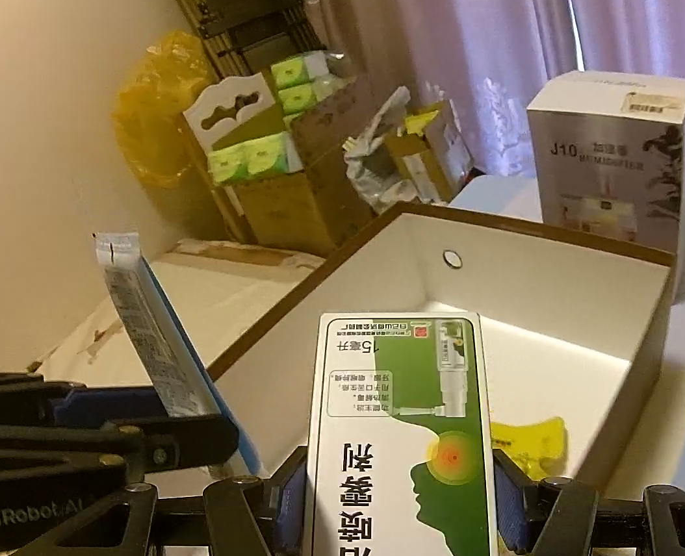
> how far between the spot at pixel (29, 515) and the spot at pixel (537, 419)
Give it in cm. Just the number.
33.8
> Give me the range from the camera to the spot at pixel (281, 222). Give it in cm. Just the number.
125.7
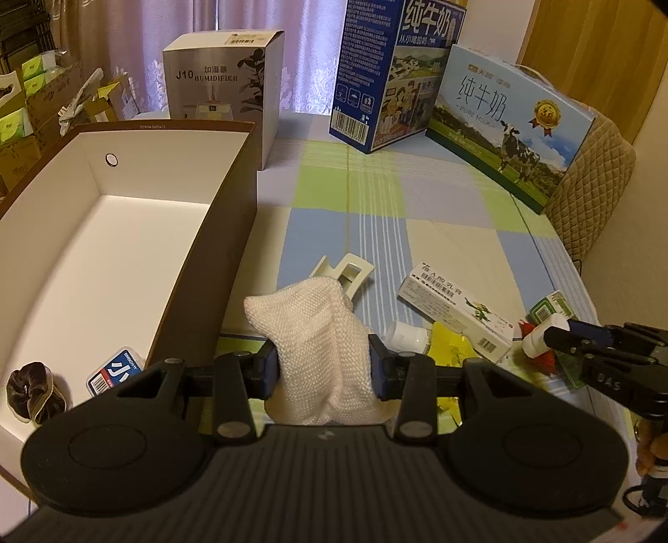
> how far between the spot at pixel (148, 109) and the spot at pixel (155, 54)
Give it in cm. Just the number.
31.2
> Give me the range from the camera to the spot at pixel (554, 312). Give it in cm. Just the number.
27.1
